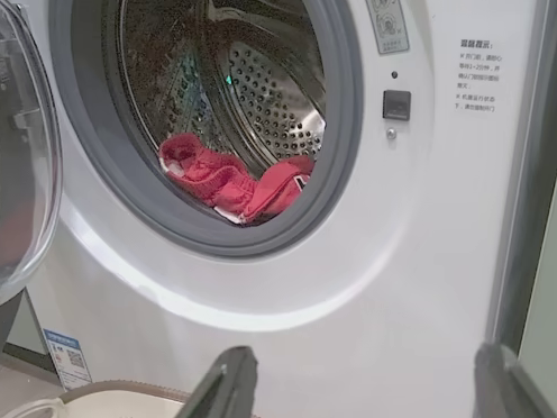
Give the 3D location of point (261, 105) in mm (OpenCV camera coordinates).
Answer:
(-18, -119, 695)

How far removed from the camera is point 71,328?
787 mm

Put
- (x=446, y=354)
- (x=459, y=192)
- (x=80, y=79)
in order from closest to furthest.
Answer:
(x=459, y=192), (x=446, y=354), (x=80, y=79)

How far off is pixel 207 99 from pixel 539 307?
0.445 meters

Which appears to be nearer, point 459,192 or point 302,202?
point 459,192

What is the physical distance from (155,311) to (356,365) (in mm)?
263

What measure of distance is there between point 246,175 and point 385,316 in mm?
254

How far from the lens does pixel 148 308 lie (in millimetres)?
685

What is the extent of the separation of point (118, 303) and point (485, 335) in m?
0.455

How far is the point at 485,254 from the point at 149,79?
0.442 m

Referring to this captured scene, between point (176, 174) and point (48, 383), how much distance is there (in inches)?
19.50

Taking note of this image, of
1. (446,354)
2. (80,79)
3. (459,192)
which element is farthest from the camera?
(80,79)

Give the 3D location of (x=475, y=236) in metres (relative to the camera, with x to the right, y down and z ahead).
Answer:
(0.163, 0.021, 0.444)

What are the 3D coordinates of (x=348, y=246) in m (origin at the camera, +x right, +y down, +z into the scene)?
(0.067, 0.036, 0.532)

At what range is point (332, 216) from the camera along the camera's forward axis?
0.534 m

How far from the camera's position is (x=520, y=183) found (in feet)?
1.379

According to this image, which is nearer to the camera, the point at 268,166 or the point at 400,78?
the point at 400,78

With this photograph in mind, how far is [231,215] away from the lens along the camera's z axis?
68.8 centimetres

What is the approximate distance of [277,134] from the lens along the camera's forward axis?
0.683 meters

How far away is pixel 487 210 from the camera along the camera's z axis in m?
0.433

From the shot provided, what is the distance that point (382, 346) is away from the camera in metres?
0.528

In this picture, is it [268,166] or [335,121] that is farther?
[268,166]

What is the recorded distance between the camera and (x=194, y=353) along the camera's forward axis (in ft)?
2.205
